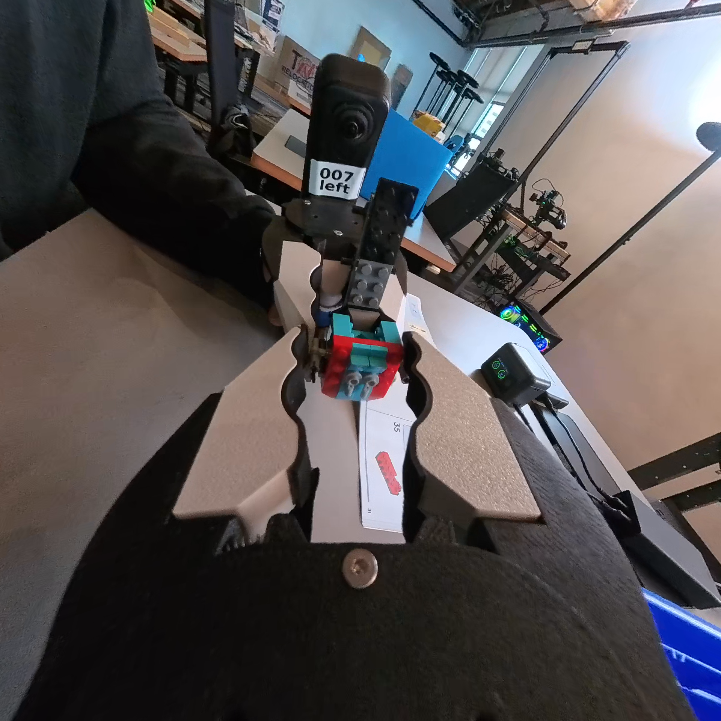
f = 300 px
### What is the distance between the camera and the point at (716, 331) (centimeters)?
It's 194.0 cm away.

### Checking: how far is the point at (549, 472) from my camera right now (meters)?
Depth: 0.072 m.

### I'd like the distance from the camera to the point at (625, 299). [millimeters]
Looks like 2451 mm.

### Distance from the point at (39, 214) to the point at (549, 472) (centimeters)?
roughly 36.6 cm

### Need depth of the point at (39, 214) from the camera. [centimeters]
It's about 23.6 cm away.

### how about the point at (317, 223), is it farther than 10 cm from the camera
Yes

